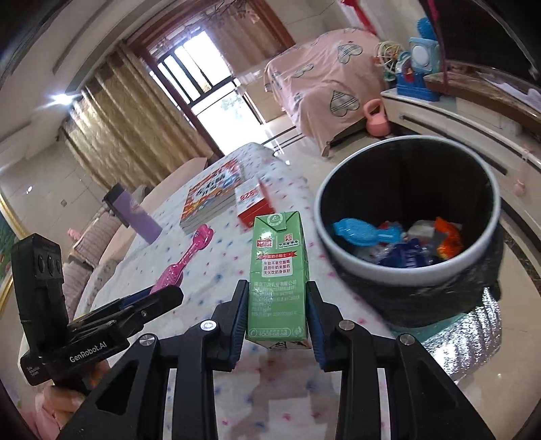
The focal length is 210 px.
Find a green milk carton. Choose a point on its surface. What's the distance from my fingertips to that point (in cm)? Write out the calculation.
Where the fingertips would meet: at (277, 289), depth ≈ 12.9 cm
Green milk carton: at (279, 268), depth ≈ 11.9 cm
Forward = object depth - fingertip depth = 11.9 - 12.9 = -1.0 cm
Right of the fingertips ≈ 0.1 cm
Down from the fingertips ≈ -1.6 cm
Total distance = √(forward² + right² + down²) = √((-1.0)² + 0.1² + (-1.6)²) = 1.9 cm
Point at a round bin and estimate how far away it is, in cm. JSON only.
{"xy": [404, 179], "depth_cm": 24.9}
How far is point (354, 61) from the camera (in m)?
0.899
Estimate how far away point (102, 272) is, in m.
1.307
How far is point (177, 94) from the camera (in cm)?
175.4
